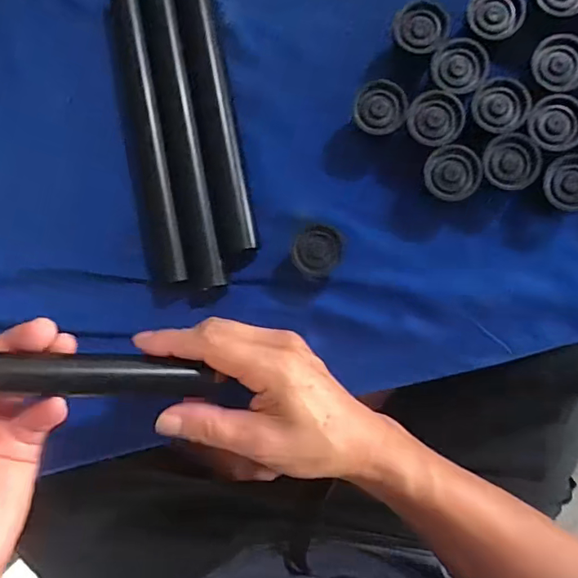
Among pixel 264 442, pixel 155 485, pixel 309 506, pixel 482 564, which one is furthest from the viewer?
pixel 155 485

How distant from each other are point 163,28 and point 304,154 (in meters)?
0.13

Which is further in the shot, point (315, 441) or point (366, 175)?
point (366, 175)

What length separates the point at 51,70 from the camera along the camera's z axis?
38.5 cm

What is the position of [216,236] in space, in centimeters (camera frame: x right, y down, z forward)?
(-5.0, -3.7, 34.8)

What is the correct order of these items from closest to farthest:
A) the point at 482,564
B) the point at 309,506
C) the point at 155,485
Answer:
the point at 482,564
the point at 309,506
the point at 155,485

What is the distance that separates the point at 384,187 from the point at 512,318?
12.6cm

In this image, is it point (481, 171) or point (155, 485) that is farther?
point (155, 485)

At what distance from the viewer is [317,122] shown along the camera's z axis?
36.1 cm

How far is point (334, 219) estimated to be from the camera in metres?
0.35

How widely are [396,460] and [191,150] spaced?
0.24 metres

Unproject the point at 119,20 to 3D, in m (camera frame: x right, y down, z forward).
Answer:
(-0.122, -0.193, 0.361)

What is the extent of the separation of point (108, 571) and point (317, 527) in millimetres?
212

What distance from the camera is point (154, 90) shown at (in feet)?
1.16

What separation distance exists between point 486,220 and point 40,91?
1.134 feet

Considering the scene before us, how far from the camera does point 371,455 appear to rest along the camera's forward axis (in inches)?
11.74

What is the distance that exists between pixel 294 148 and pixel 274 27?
0.09 meters

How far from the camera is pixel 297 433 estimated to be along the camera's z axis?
0.28 m

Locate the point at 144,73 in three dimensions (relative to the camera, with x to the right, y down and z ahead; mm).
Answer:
(-102, -152, 354)

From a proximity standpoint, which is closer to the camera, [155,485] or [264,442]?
[264,442]

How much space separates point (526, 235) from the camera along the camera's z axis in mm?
337

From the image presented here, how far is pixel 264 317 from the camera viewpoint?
0.35 meters

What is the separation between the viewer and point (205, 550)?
1.498ft
